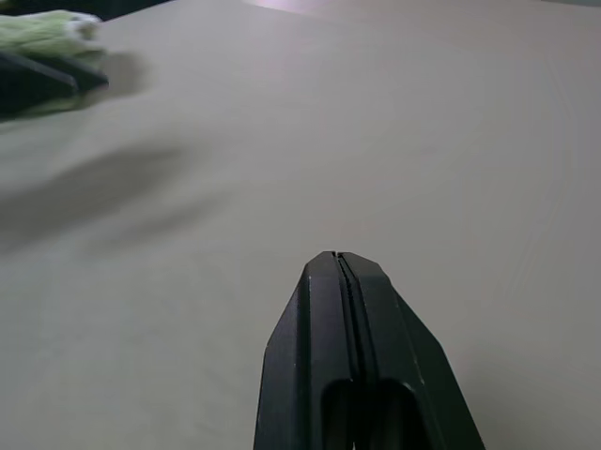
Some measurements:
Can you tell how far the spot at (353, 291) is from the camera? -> Its depth is about 0.074 m.
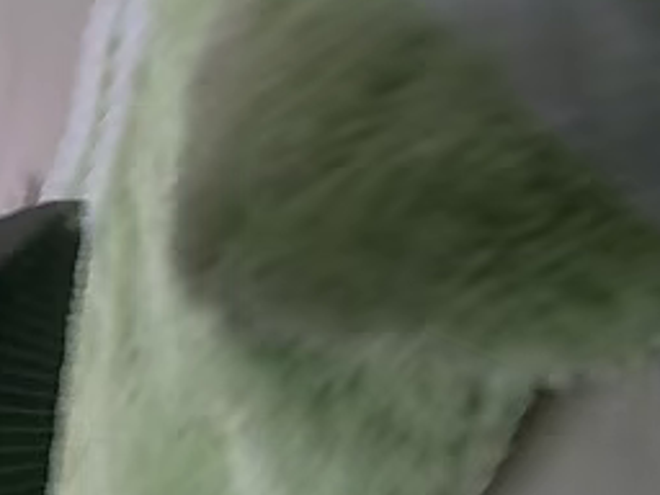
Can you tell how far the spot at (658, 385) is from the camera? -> Its depth is about 0.085 m.
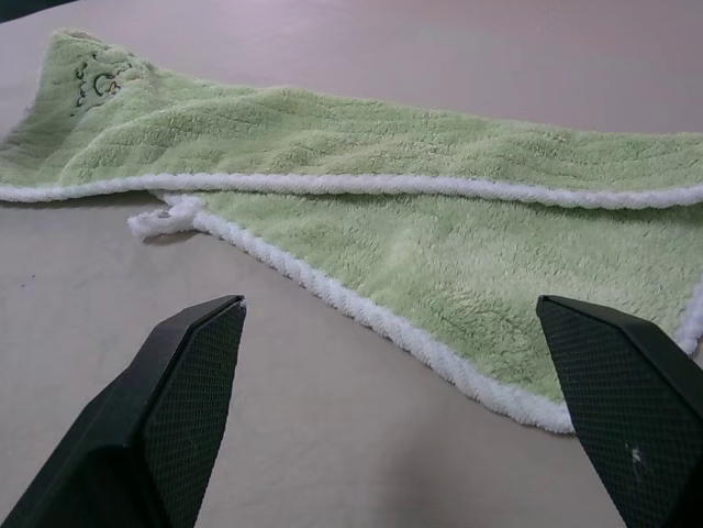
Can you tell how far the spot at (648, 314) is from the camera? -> Its depth is about 0.147 m.
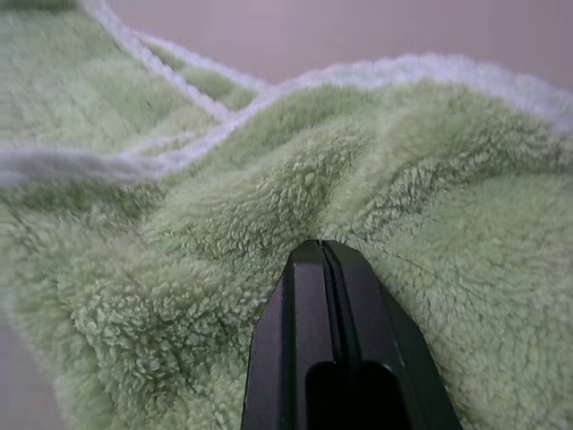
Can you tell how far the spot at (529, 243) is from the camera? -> Its depth is about 0.079 m.
